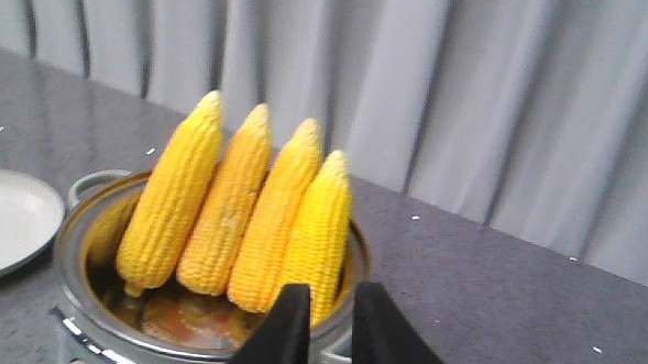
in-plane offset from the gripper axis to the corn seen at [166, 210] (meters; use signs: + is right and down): (-0.132, 0.105)
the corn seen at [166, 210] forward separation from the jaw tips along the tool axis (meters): 0.309
